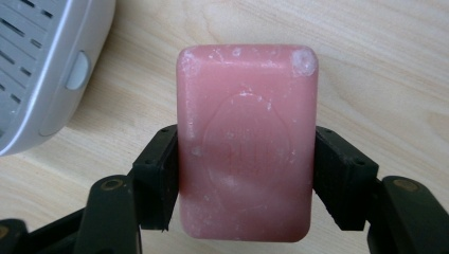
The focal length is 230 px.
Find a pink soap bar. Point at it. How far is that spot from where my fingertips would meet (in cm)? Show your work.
Where the fingertips would meet: at (242, 140), depth ≈ 11.2 cm
Pink soap bar: at (247, 84), depth ≈ 7.6 cm
Forward = object depth − fingertip depth = 7.6 − 11.2 = -3.6 cm
Right of the fingertips ≈ -0.1 cm
Down from the fingertips ≈ -2.1 cm
Distance = √(forward² + right² + down²) = √((-3.6)² + (-0.1)² + (-2.1)²) = 4.2 cm
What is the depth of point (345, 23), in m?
0.142
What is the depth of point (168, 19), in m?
0.152
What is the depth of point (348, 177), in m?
0.068
